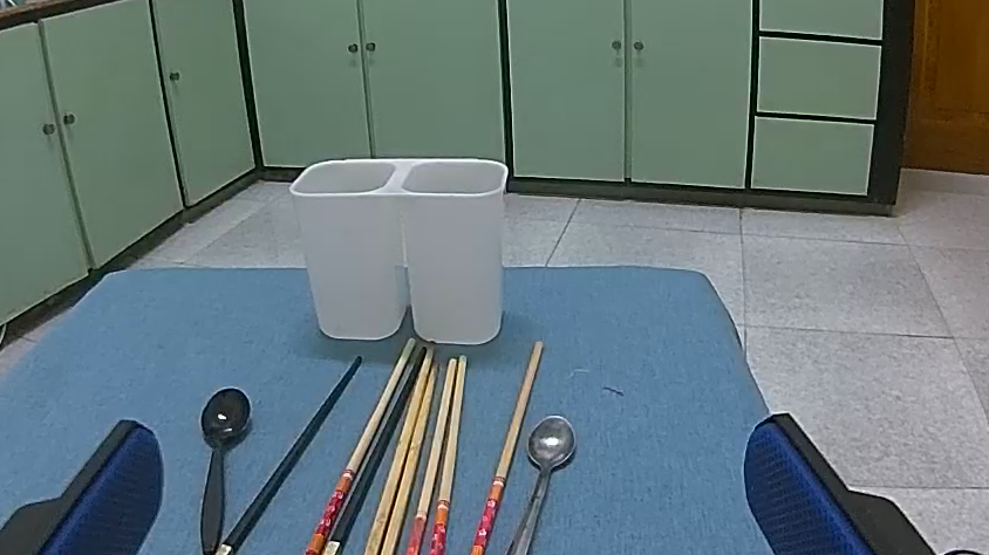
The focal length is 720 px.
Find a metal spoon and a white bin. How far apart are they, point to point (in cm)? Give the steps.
Metal spoon: at (548, 446), depth ≈ 40.0 cm
White bin: at (347, 209), depth ≈ 48.4 cm
Difference in the image plane ≈ 18.8 cm
Depth difference = 48.4 - 40.0 = 8.4 cm
Distance = sqrt(difference in the image plane^2 + depth difference^2) = sqrt(18.8^2 + 8.4^2) = 20.6 cm
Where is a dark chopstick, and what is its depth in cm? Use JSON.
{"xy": [243, 526], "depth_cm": 35.0}
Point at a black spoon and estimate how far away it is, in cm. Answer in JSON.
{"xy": [230, 415], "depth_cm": 43.0}
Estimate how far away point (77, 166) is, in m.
1.687
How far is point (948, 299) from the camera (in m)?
1.408
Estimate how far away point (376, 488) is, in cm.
38.3
